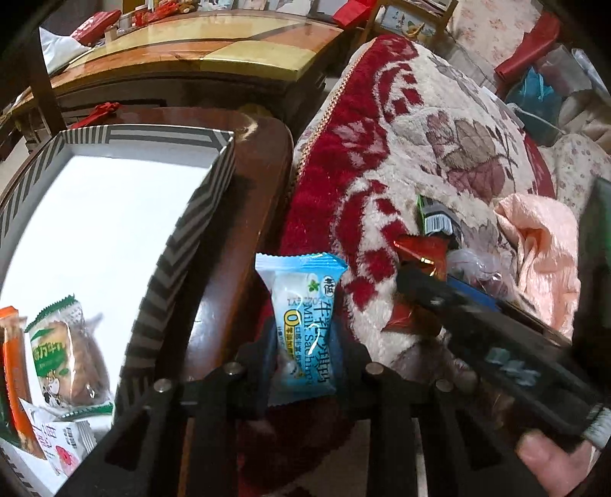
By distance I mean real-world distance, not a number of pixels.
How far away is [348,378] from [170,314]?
92 millimetres

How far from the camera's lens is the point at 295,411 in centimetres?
11.4

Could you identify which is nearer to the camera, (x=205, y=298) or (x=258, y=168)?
(x=205, y=298)

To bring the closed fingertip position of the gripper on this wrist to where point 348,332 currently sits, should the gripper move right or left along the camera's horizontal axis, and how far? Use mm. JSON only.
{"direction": "right", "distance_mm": 21}

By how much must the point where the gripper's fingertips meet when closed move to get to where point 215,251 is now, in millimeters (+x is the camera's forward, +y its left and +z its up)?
(4, 52, 42)

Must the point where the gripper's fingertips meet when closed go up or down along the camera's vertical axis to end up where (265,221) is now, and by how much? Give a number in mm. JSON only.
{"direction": "up", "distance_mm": 63}

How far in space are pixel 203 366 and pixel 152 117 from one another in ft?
0.799

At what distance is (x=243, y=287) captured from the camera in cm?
13.1

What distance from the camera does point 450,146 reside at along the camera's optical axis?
0.255 metres

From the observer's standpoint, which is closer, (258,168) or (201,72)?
(258,168)

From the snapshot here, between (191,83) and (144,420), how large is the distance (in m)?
0.466

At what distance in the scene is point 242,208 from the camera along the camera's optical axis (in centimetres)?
15.1

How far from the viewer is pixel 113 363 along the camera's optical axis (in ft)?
0.302

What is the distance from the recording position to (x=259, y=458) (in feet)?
0.336

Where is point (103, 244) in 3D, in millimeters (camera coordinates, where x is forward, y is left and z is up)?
(118, 137, 13)

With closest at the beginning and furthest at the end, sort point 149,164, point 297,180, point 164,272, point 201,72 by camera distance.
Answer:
1. point 164,272
2. point 149,164
3. point 297,180
4. point 201,72

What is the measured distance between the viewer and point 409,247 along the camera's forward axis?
15.0cm

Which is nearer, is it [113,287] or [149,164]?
[113,287]

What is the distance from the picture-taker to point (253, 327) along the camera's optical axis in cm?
14.3

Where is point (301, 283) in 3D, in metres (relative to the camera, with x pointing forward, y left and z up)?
(0.112, 0.000, -0.010)

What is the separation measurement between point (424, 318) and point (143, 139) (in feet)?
0.799

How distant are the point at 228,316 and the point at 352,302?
3.16 inches

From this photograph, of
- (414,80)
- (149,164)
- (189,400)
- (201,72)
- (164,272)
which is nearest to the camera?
(189,400)

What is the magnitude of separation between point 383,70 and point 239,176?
0.909ft

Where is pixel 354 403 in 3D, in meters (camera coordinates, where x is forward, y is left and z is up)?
(0.065, -0.017, -0.045)

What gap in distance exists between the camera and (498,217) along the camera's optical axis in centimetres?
28.2

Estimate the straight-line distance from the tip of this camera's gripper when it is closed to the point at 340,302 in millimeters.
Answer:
35
